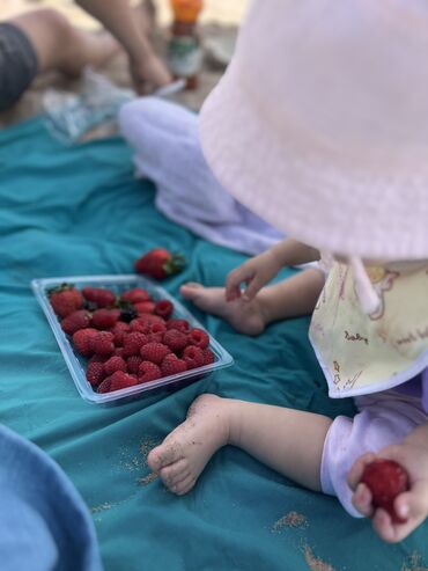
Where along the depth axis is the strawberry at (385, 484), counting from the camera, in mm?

654

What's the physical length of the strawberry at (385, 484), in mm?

46

